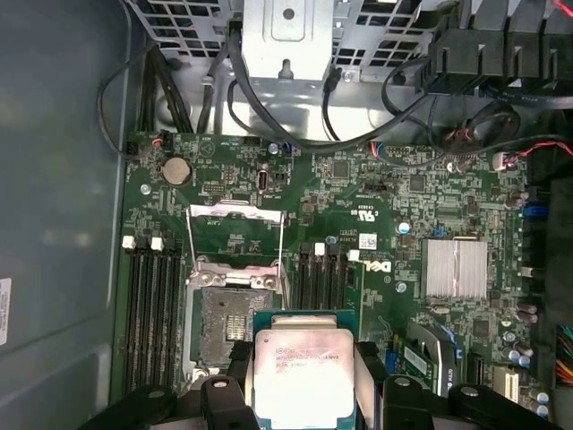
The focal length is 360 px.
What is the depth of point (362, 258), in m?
0.265
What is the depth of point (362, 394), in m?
0.134
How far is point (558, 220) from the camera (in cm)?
23.1
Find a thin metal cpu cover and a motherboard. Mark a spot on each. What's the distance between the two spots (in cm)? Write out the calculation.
Thin metal cpu cover: at (309, 363), depth ≈ 15.2 cm
Motherboard: at (413, 248), depth ≈ 26.5 cm
Difference across the image ≈ 9.4 cm
Depth difference = 26.5 - 15.2 = 11.3 cm
Distance = √(difference across the image² + depth difference²) = √(9.4² + 11.3²) = 14.7 cm
